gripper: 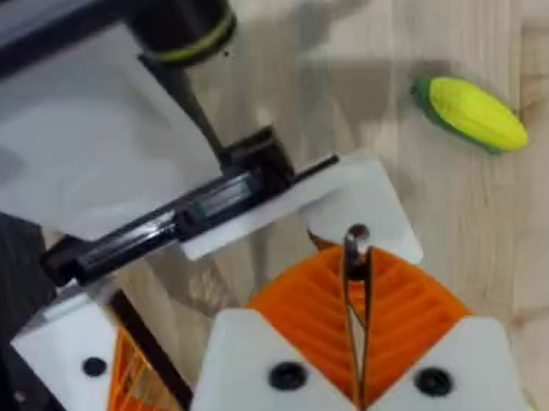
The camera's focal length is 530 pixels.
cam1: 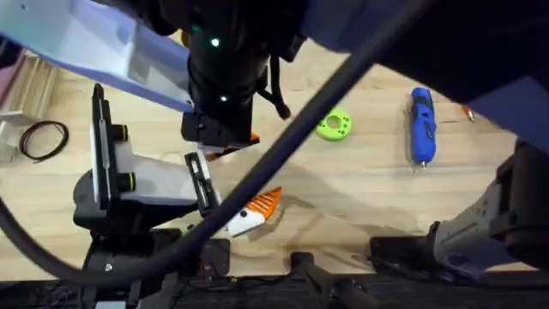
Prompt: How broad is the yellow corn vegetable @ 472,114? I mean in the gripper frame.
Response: Roughly 3.4cm

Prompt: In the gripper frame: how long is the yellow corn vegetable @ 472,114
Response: Roughly 9.0cm

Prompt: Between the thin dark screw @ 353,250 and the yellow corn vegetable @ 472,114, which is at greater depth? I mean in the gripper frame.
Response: The yellow corn vegetable

